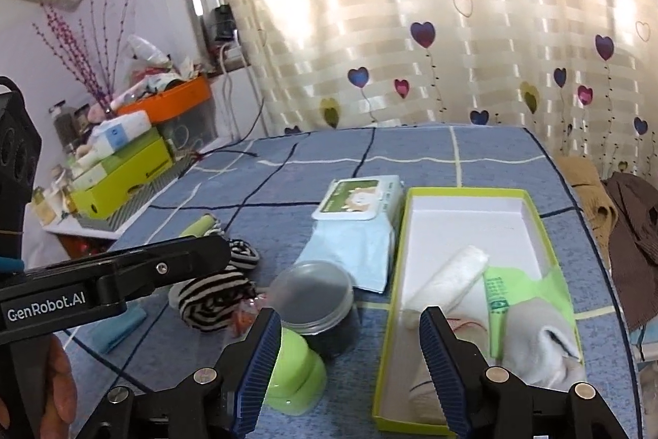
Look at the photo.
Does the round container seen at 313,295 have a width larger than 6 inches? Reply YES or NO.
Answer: NO
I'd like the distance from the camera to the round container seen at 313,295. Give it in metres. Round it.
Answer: Approximately 0.24 metres.
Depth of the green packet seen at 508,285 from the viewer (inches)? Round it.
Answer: Somewhere near 10 inches.
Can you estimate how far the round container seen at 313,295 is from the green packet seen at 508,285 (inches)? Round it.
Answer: ~7 inches
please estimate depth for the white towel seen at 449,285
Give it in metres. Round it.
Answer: Estimated at 0.25 metres.
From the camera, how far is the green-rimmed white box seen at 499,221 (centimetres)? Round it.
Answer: Roughly 35 centimetres from the viewpoint.
